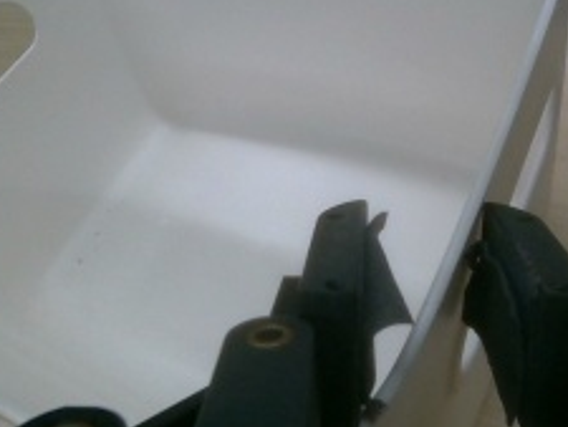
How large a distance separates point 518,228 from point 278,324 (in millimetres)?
42

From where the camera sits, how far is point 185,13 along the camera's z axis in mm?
289

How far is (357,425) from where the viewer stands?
3.03 inches

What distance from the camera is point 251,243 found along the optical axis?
0.915 feet

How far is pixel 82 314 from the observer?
291 mm

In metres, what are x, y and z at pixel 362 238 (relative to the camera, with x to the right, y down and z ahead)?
(0.013, 0.004, 0.089)

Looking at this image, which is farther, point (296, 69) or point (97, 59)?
point (97, 59)

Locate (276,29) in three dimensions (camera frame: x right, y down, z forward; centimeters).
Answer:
(-0.3, -8.8, 26.4)

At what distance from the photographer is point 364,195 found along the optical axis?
269mm

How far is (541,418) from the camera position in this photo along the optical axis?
0.071 m

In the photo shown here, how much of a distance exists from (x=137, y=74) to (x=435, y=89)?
0.168 m

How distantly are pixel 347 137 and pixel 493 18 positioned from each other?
0.100m

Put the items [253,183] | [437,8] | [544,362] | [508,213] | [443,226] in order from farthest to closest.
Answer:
[253,183], [443,226], [437,8], [508,213], [544,362]

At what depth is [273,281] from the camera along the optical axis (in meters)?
0.263

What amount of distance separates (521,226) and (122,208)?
26.4 centimetres

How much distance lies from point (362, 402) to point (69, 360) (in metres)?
0.232

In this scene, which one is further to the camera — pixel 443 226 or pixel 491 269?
pixel 443 226

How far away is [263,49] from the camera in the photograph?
0.276m

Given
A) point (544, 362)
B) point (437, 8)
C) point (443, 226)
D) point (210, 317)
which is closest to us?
point (544, 362)

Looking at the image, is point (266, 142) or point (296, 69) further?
point (266, 142)

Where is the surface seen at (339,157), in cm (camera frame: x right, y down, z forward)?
(3.0, -2.9, 28.6)

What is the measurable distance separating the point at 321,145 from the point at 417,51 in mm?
78

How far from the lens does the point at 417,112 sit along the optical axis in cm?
25.1
